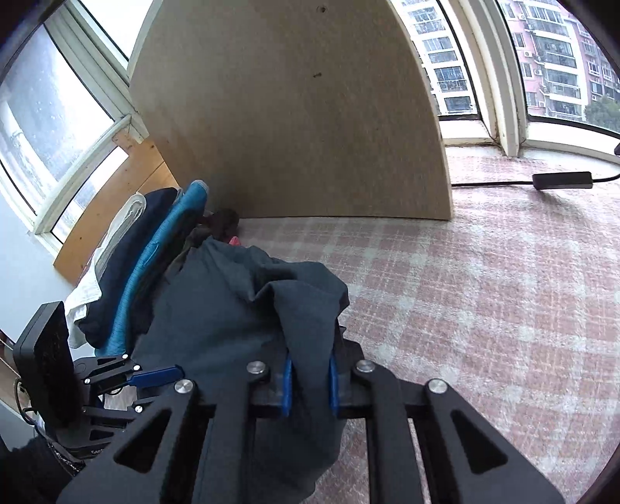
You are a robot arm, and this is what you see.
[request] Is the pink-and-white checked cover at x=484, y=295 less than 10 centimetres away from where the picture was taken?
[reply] no
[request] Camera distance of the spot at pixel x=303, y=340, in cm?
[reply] 9.0 centimetres
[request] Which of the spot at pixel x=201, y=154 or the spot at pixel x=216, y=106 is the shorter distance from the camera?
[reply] the spot at pixel x=216, y=106
